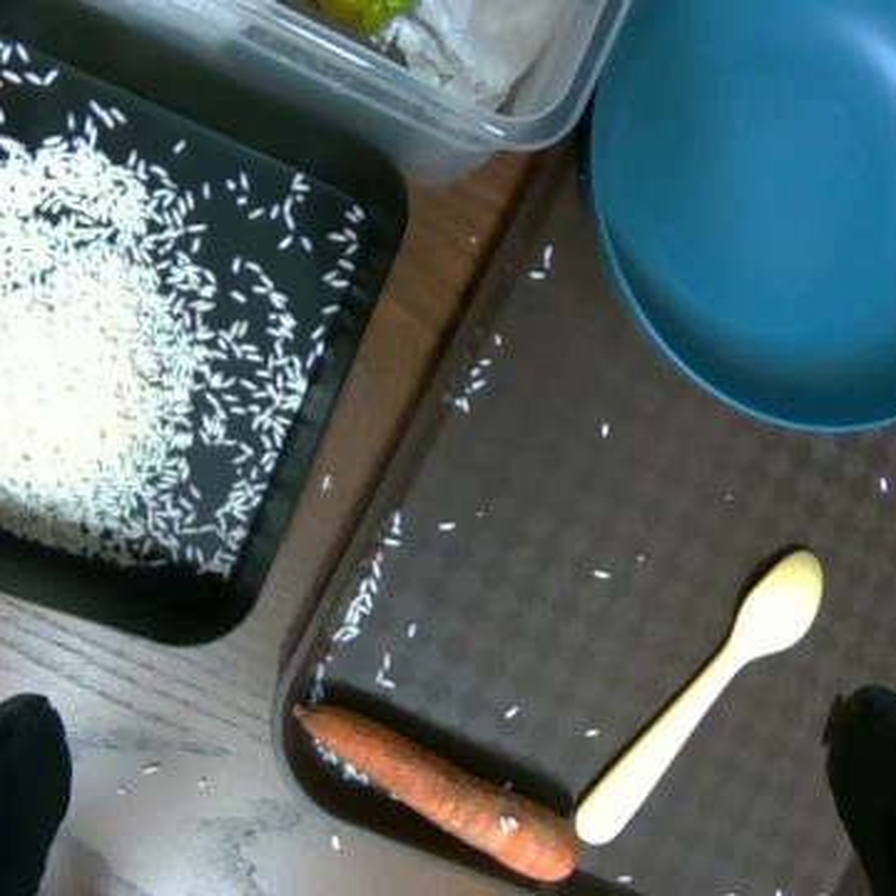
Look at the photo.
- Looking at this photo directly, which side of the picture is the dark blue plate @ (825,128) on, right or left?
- Right
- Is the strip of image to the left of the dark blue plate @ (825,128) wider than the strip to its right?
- Yes
